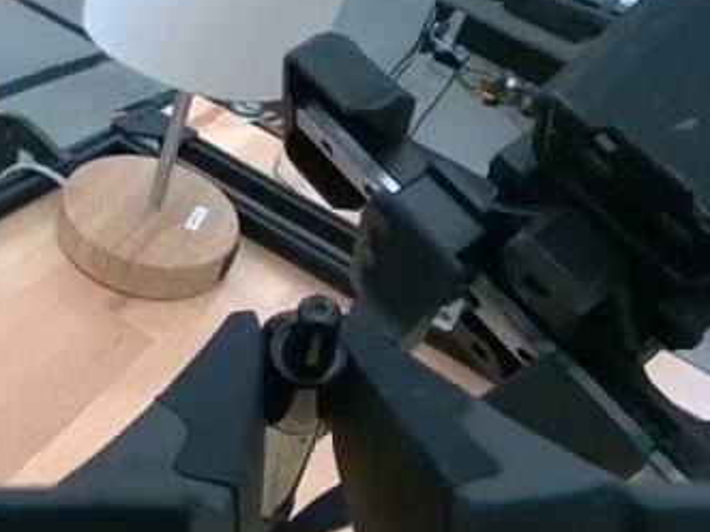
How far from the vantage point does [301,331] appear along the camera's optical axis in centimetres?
9.6

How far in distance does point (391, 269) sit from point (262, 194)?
0.459 meters

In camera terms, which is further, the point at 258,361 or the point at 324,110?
the point at 324,110

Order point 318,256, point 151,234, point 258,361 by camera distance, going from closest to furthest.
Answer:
point 258,361, point 151,234, point 318,256

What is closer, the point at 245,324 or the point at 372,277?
the point at 245,324

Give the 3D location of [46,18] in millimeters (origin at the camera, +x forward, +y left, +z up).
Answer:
(2667, 1278, 1030)

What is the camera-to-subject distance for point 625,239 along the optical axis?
15.7 cm

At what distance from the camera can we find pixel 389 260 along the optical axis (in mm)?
173

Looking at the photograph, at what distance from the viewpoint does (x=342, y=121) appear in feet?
0.619

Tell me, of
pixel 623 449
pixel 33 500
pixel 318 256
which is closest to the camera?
pixel 33 500

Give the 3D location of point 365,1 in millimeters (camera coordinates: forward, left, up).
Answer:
(3999, -53, 1529)

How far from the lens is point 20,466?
1.161ft

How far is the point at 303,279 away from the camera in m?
0.574

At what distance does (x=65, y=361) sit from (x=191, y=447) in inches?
15.40

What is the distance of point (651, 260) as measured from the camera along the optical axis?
0.155 meters

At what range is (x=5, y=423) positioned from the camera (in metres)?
0.369

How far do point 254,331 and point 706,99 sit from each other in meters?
0.085

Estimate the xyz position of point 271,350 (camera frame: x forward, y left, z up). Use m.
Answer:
(0.096, 0.012, -0.012)

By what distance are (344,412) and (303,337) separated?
0.037 feet

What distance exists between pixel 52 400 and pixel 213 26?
23.6 cm

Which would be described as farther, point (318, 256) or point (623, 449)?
point (318, 256)

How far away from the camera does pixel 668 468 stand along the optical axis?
6.57 inches

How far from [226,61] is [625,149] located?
0.974 ft
